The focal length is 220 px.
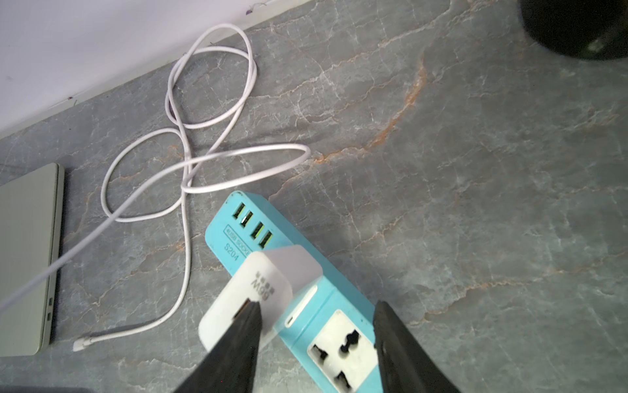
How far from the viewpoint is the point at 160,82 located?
0.266 metres

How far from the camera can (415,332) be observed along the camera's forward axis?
0.479ft

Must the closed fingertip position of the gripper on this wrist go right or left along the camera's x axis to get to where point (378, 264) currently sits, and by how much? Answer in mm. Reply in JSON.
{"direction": "right", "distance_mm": 45}

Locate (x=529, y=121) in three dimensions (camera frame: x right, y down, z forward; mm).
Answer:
(140, -42, 143)

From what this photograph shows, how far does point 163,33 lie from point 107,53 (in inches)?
3.57

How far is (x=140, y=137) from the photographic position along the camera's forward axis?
26.1cm

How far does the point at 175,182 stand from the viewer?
0.764ft

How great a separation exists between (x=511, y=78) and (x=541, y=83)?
0.056 feet

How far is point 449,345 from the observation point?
139 mm

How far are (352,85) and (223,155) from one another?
5.33 inches

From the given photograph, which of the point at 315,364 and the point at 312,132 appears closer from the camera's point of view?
the point at 315,364

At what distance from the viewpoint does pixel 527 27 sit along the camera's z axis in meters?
0.150

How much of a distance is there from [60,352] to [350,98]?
0.402 meters

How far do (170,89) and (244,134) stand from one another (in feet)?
0.360

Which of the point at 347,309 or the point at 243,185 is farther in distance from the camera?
the point at 243,185

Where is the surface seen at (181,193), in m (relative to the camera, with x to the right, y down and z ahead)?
(-0.133, 0.001, 0.219)

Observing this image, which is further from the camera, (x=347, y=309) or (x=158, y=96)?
(x=158, y=96)

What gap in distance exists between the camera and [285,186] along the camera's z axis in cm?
19.2

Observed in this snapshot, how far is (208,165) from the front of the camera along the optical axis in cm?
22.2

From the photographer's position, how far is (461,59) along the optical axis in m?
0.162

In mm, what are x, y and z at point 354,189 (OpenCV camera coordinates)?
(31, -1, 173)

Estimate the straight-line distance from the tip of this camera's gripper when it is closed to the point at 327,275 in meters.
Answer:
0.047

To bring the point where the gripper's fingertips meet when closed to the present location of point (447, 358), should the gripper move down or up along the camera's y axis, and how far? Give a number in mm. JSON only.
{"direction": "down", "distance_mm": 47}

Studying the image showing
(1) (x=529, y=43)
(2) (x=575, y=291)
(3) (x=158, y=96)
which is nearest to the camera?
(2) (x=575, y=291)

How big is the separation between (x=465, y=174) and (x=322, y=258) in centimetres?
11.2

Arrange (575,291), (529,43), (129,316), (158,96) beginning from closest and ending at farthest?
(575,291) < (529,43) < (129,316) < (158,96)

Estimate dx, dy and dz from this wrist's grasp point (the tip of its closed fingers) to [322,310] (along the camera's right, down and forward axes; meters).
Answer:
(0.004, 0.018, 0.040)
